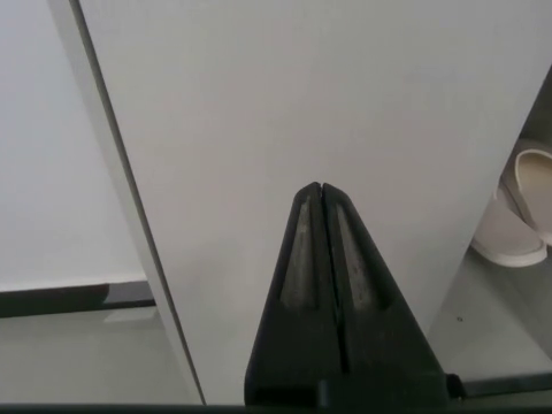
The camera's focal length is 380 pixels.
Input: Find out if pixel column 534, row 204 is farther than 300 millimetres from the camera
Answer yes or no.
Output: Yes
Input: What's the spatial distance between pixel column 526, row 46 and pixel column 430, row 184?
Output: 11.6 centimetres
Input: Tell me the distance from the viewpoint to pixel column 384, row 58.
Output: 24.0 centimetres
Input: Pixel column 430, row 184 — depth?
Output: 30.7 centimetres
